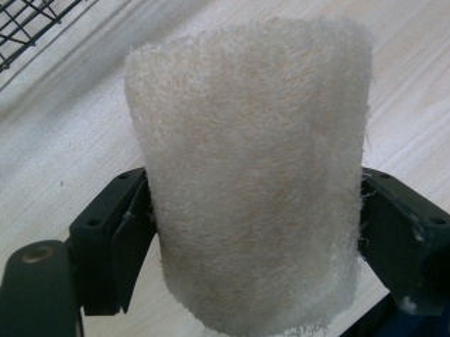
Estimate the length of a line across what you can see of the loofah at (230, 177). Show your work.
Physical span ~ 5.2 cm
Endpoints: (148, 177), (360, 177)
Span in the image = 360 - 148 = 212 px
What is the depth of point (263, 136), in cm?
6.3
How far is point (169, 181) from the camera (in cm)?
7.1
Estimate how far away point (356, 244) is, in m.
0.08
